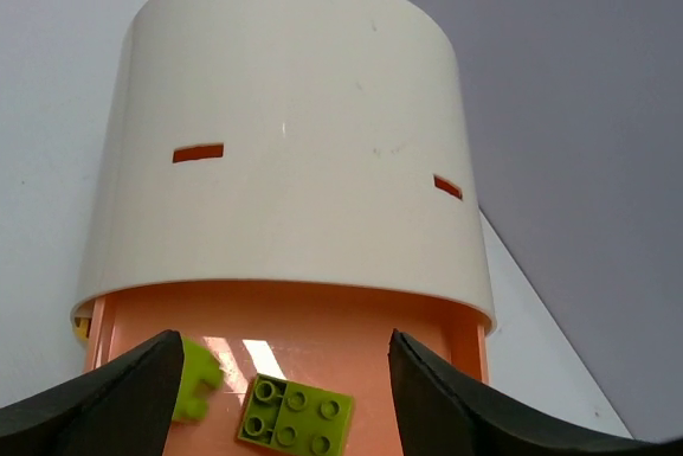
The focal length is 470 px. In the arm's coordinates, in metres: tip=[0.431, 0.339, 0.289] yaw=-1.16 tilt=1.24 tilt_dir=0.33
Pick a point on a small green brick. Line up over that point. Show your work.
Small green brick: at (295, 419)
Going straight down, the gripper lands at: (253, 377)
Gap right in the picture: about 0.019 m
Gap up in the picture: about -0.019 m
Picture right, in the arm's axes = (cos(yaw), sin(yaw)) = (cos(-1.16), sin(-1.16)) = (0.399, -0.917)
Picture up, in the arm's axes = (-sin(yaw), cos(yaw)) = (0.917, 0.399)
Move = gap right * picture right + gap up * picture up = 0.019 * (0.399, -0.917) + (-0.019) * (0.917, 0.399) = (-0.010, -0.025) m
New position = tip + move = (0.431, 0.339) + (-0.010, -0.025) = (0.421, 0.314) m
Length of the move = sqrt((-0.010)^2 + (-0.025)^2) = 0.027 m
Already lined up (within 0.02 m)? 0.027 >= 0.02, so no
